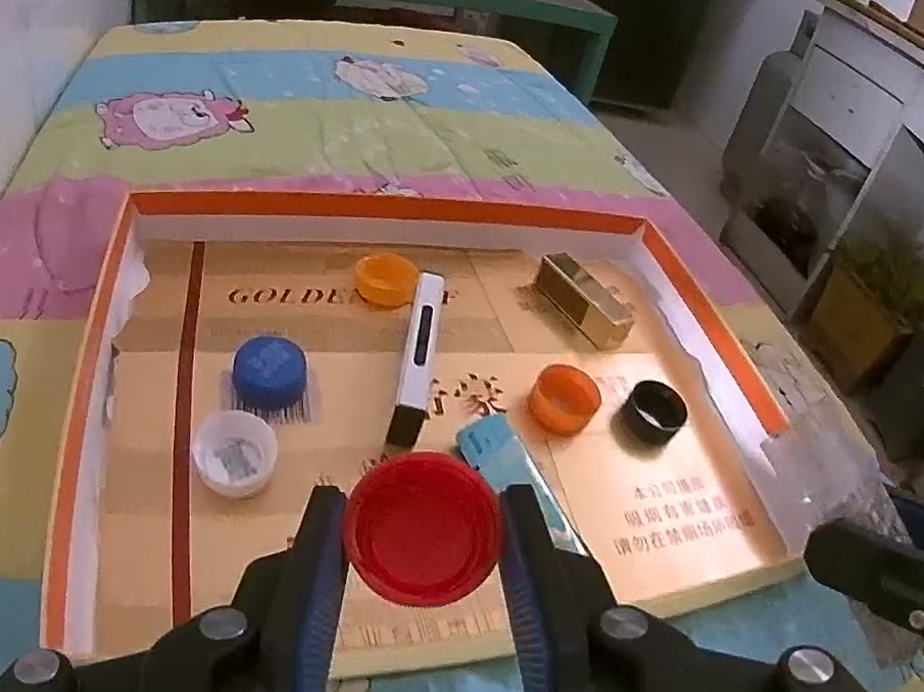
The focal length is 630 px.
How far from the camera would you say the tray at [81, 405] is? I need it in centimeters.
19.8 centimeters.

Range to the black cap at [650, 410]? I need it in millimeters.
277 millimeters.

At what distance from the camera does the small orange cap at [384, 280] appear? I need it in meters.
0.309 meters.

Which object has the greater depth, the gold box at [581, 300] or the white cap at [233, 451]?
The gold box.

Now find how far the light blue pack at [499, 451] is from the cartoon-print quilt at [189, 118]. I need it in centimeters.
34.2 centimeters.

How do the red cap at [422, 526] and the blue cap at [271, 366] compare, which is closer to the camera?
The red cap.

